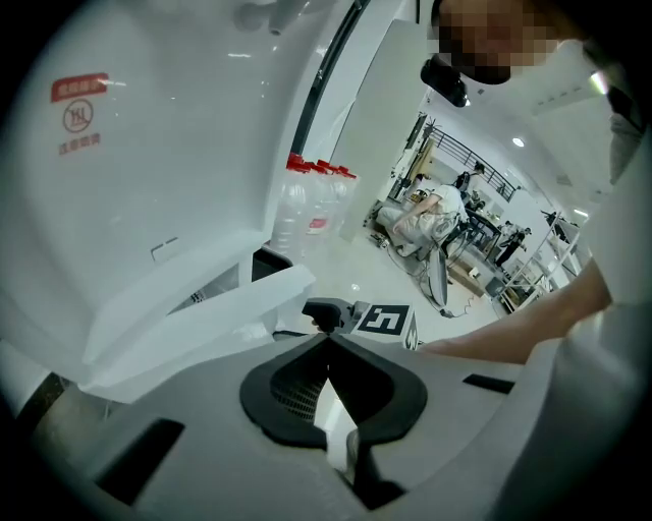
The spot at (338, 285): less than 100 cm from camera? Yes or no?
Yes.
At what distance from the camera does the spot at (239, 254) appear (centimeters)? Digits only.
18.9
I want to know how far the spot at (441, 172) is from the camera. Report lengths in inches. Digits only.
178.2
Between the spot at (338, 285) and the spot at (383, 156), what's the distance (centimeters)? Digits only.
88.6
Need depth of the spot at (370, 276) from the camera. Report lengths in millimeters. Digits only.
969
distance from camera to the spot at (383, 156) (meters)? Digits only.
0.876
